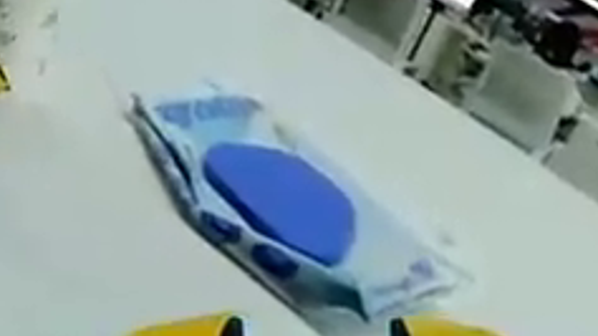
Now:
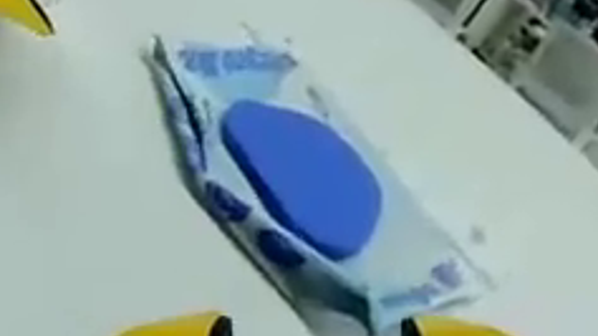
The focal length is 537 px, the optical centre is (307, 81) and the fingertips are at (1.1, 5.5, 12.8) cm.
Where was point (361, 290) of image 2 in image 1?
[352, 285]
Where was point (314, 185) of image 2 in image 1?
[294, 207]
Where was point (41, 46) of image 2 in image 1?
[29, 112]
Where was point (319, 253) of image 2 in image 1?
[309, 259]
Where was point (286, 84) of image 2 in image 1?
[254, 125]
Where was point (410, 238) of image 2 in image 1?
[387, 243]
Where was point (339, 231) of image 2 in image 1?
[324, 242]
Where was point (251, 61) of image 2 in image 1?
[219, 109]
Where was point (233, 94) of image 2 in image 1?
[209, 138]
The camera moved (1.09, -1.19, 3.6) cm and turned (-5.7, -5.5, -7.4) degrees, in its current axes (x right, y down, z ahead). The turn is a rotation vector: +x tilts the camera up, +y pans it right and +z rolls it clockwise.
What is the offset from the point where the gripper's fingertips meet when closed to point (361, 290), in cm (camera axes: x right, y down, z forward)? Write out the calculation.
Match in image 1: (352, 285)
Lens distortion: large, but it has little effect on this depth
With the camera's turn undone = (352, 285) rotated by (5.7, 5.5, 7.4) degrees = (379, 235)
Disparity in y = 235 - 290 = -55 px
Pixels from centre = 235 - 81 = 154 px
Depth = (focal length · move down - pixels from centre · move ahead) / disparity = (537 · (-1.19) - 154 · 3.6) / (-55) = (-639.03 - 554.4) / (-55) = -1193.43 / (-55) = 21.7 cm
Right of the camera ≈ 2.3 cm
Down from the camera ≈ 8.9 cm
From the fingertips = (right, down, depth) - fingertips = (2.3, 8.9, 21.7) - (1.1, 5.5, 12.8) = (1.2, 3.4, 8.9) cm
If I closed now, would that point be between the fingertips? no
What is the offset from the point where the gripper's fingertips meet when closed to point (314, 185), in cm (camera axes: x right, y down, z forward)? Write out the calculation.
Match in image 1: (294, 207)
Lens distortion: small
With the camera's turn undone = (294, 207) rotated by (5.7, 5.5, 7.4) degrees = (333, 153)
Disparity in y = 153 - 185 = -32 px
Pixels from centre = 153 - 81 = 72 px
Depth = (focal length · move down - pixels from centre · move ahead) / disparity = (537 · (-1.19) - 72 · 3.6) / (-32) = (-639.03 - 259.2) / (-32) = -898.23 / (-32) = 28.1 cm
Right of the camera = (x - centre x) · depth / focal length = (314 - 307) · 28.1 / 537 = 0.4 cm
Down from the camera = (y - centre y) · depth / focal length = (185 - 81) · 28.1 / 537 = 5.4 cm
From the fingertips = (right, down, depth) - fingertips = (0.4, 5.4, 28.1) - (1.1, 5.5, 12.8) = (-0.7, -0.1, 15.3) cm
If I closed now, would that point be between the fingertips? no
